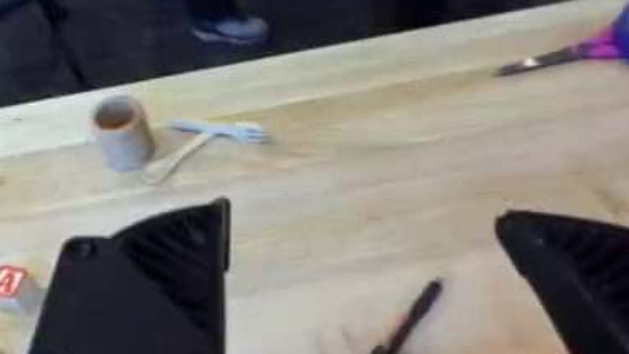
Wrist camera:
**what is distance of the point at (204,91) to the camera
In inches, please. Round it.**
26 in

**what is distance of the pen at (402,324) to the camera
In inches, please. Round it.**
20 in

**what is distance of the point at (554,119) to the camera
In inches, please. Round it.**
24 in

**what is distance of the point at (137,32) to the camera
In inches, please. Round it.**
80 in

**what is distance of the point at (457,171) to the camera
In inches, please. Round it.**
23 in

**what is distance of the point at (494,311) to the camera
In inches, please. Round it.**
20 in

